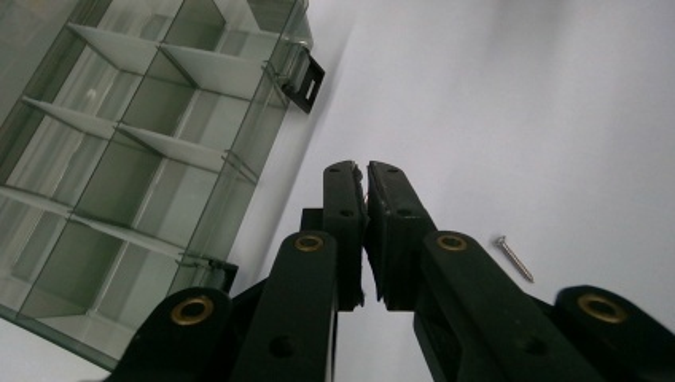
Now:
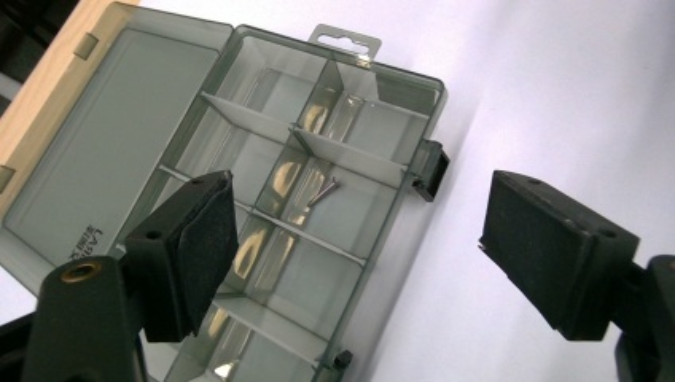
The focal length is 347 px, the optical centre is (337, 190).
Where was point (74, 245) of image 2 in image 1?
out of view
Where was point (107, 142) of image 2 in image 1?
out of view
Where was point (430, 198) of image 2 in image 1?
[307, 107]
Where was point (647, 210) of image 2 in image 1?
[506, 97]
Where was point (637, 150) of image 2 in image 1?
[495, 47]
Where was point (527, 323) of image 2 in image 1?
hidden
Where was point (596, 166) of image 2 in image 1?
[461, 64]
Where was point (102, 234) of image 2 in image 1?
out of view
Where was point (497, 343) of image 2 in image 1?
hidden
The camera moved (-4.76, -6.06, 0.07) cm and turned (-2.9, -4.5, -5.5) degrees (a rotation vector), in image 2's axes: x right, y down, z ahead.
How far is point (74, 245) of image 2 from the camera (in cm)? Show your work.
Same point in image 1: out of view, so can't triangulate
Estimated depth ≈ 22.5 cm
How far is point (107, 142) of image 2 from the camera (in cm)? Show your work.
Same point in image 1: out of view, so can't triangulate
Estimated depth ≈ 25.1 cm
